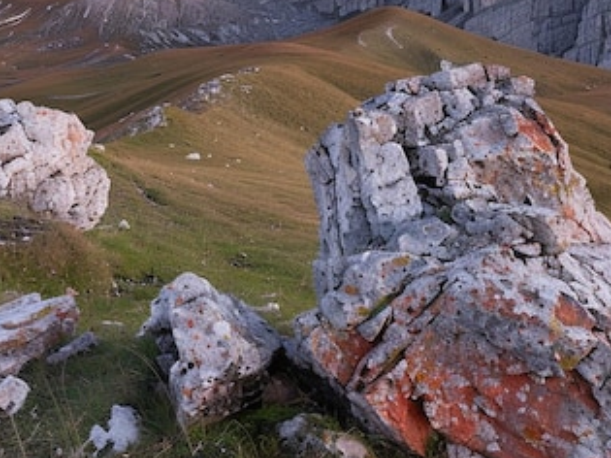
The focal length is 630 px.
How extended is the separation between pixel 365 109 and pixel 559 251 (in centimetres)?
568

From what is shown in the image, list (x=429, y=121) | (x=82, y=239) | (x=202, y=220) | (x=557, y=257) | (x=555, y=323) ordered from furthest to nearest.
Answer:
(x=202, y=220) > (x=82, y=239) > (x=429, y=121) > (x=557, y=257) > (x=555, y=323)

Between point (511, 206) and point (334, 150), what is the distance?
4342 millimetres

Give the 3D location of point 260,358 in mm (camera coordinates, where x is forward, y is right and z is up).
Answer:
(9744, -685, -1936)

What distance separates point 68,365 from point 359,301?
17.1ft

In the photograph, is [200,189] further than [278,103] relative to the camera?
No

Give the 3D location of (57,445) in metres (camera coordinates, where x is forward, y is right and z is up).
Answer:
(8.67, -3.36, -2.89)

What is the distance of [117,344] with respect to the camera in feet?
38.0

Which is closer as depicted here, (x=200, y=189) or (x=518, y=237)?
(x=518, y=237)

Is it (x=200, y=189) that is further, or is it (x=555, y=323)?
(x=200, y=189)

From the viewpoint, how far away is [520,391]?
8.67 meters

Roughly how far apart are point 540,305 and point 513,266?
0.90 metres

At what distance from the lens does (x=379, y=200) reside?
1267 cm

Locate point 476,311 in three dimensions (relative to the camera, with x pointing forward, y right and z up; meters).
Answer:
(8.85, 2.34, -1.11)

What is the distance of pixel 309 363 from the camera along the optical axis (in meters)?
9.65

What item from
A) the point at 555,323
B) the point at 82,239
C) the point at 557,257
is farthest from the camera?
the point at 82,239

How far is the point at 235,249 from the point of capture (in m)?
27.8

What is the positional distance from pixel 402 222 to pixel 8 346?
738 centimetres

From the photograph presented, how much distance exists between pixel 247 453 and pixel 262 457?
0.70 ft

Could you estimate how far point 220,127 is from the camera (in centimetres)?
5055

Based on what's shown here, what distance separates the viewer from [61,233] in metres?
20.4

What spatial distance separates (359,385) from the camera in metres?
8.92

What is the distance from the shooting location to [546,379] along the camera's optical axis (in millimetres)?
8646
